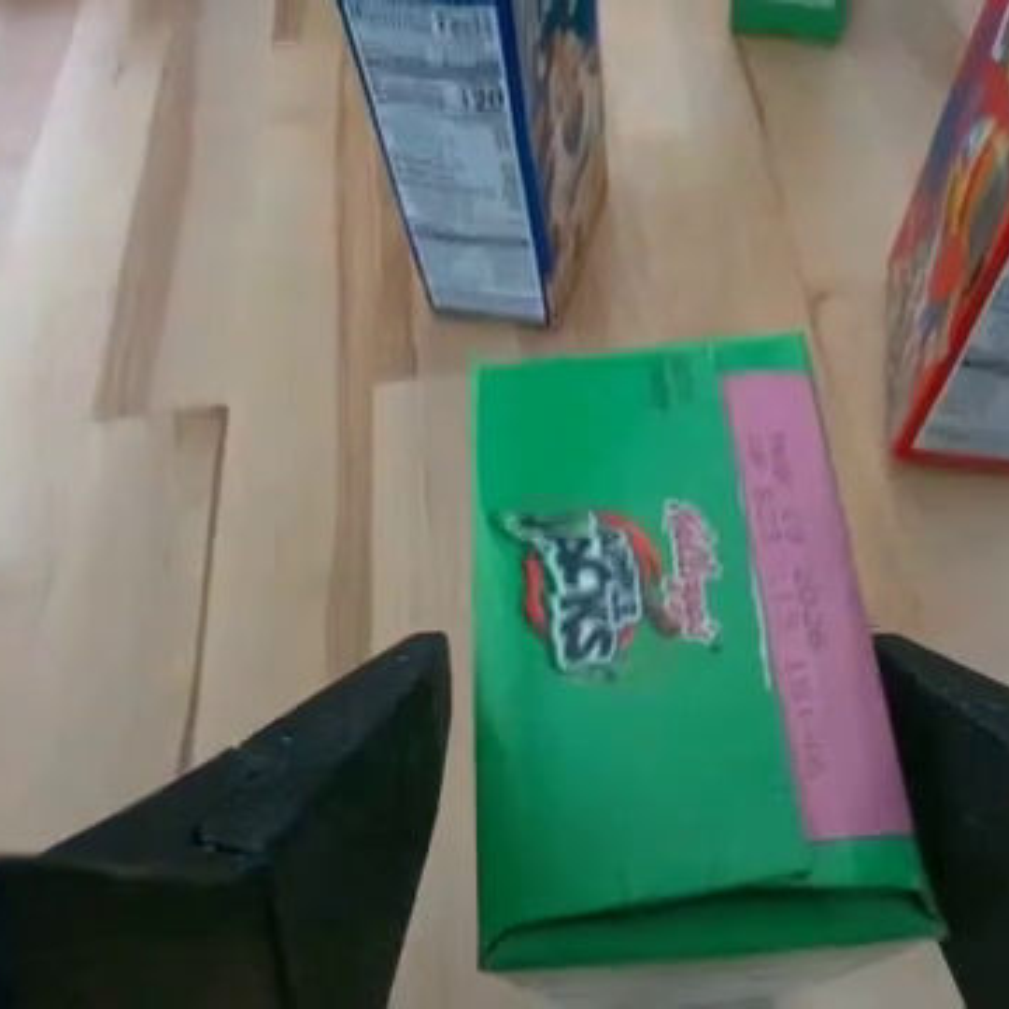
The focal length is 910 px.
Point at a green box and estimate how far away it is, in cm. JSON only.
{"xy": [657, 864], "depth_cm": 8.1}
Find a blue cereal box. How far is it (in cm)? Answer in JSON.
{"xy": [483, 68], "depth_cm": 20.3}
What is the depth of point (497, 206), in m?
0.237
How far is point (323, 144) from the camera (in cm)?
33.1
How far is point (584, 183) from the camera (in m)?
0.276
